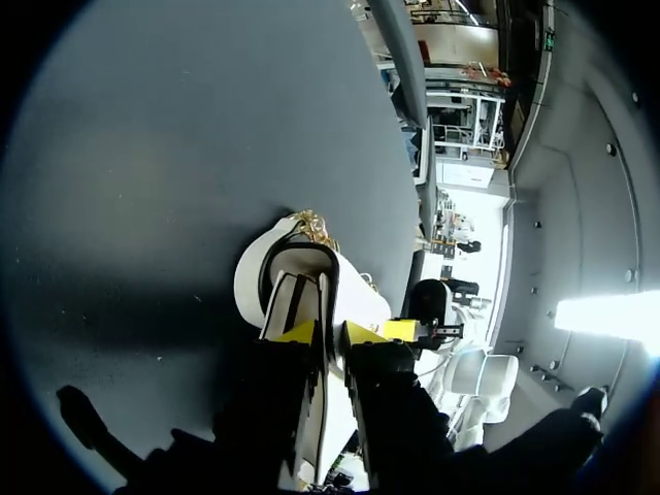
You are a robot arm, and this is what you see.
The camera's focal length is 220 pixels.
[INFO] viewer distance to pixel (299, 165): 0.15 m
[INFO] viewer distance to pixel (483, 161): 3.62 m
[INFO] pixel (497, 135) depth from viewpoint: 2.74 m
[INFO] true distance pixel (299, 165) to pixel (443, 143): 4.39 m
